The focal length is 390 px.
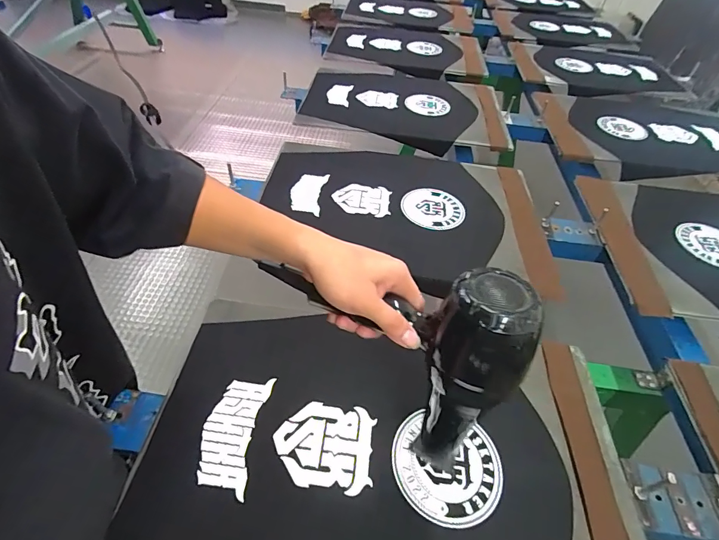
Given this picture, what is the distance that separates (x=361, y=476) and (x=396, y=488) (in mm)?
44

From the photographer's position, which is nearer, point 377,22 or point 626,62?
point 626,62

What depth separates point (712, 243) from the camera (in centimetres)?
84.5

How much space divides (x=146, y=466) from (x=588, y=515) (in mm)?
535

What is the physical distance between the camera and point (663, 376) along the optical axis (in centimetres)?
75.8

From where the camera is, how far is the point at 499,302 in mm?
308

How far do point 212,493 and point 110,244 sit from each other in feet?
1.081

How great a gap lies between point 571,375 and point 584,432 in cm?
8.5

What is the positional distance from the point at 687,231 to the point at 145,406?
1076mm

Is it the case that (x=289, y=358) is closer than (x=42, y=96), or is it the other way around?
(x=42, y=96)

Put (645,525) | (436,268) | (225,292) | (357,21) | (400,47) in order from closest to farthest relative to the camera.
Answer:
(645,525), (225,292), (436,268), (400,47), (357,21)

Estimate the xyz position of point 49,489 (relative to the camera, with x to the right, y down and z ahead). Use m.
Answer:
(-0.214, 0.151, 0.274)

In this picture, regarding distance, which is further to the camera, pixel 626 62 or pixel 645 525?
pixel 626 62

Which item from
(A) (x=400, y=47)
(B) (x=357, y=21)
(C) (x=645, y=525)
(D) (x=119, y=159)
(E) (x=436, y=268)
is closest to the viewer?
(D) (x=119, y=159)

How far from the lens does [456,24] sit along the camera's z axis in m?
1.862

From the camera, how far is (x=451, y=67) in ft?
4.601

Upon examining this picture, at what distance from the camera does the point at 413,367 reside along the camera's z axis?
1.880 feet

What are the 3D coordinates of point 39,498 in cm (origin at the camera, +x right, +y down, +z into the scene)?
(-21.4, 15.2, 26.5)

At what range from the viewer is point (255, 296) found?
25.77 inches

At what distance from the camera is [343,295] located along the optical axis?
342 mm

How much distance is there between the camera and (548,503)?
19.56 inches

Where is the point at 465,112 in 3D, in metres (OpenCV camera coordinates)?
(0.315, -0.470, 1.150)

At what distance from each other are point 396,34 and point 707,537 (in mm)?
1824
